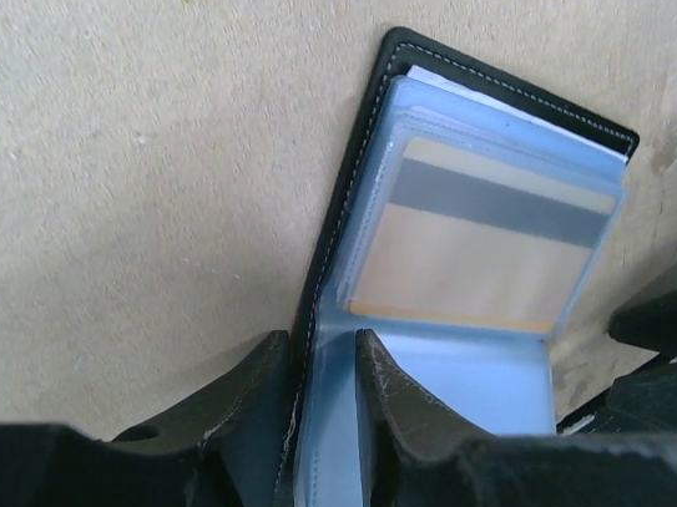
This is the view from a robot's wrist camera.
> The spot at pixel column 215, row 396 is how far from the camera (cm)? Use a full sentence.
The camera sees the spot at pixel column 215, row 396 at a depth of 9.0 centimeters.
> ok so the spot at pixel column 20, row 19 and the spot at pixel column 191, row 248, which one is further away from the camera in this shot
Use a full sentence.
Looking at the spot at pixel column 20, row 19 and the spot at pixel column 191, row 248, the one further back is the spot at pixel column 191, row 248.
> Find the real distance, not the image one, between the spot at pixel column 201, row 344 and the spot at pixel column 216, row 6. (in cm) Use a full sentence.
The distance from the spot at pixel column 201, row 344 to the spot at pixel column 216, row 6 is 9.0 centimeters.
